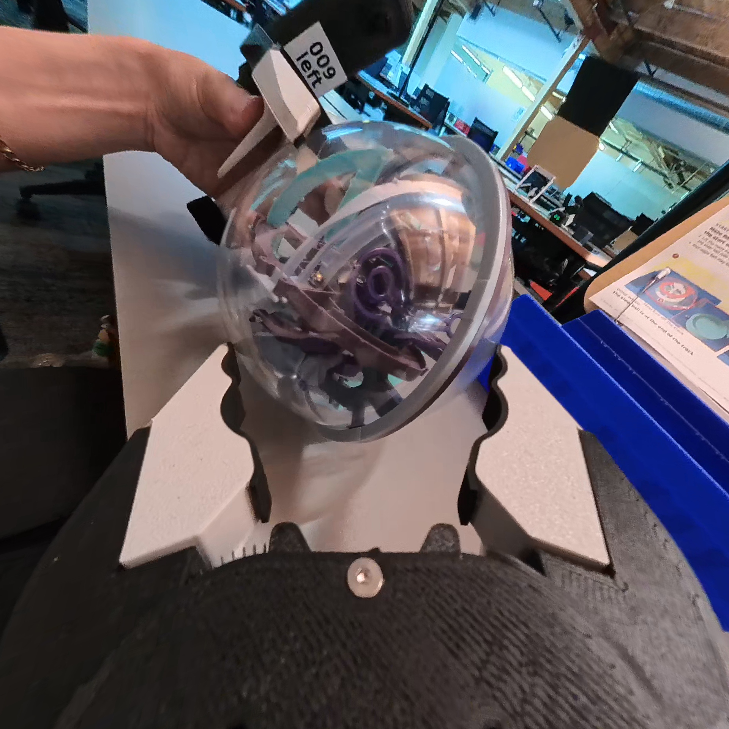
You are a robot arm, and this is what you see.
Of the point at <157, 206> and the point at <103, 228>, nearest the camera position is the point at <157, 206>.
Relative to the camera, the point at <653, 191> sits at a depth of 4809 millimetres.
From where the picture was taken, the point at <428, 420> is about 268 millimetres away.
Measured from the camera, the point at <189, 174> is 218 millimetres away.
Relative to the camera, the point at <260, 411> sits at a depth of 196 millimetres.
